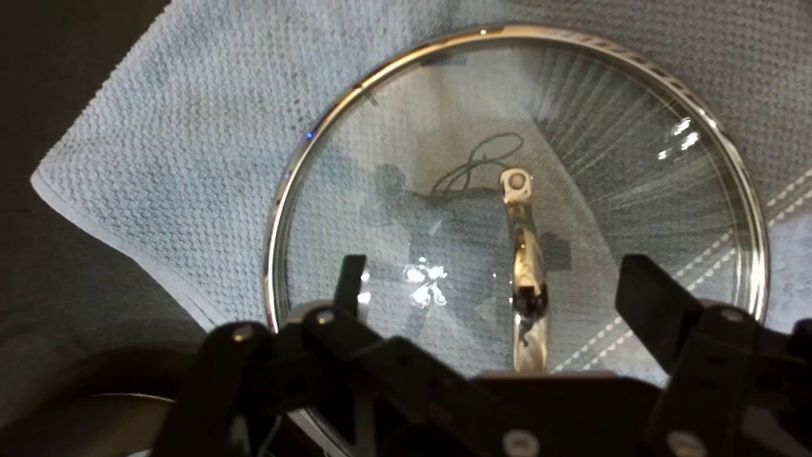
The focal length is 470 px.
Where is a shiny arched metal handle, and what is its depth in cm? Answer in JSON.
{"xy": [528, 300], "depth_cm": 18.3}
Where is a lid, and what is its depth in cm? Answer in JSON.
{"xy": [534, 99], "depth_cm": 23.3}
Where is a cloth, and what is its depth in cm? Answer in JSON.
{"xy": [159, 173], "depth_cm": 23.3}
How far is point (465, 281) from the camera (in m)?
0.25
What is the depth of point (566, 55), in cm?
22.8
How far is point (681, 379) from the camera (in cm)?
8.6
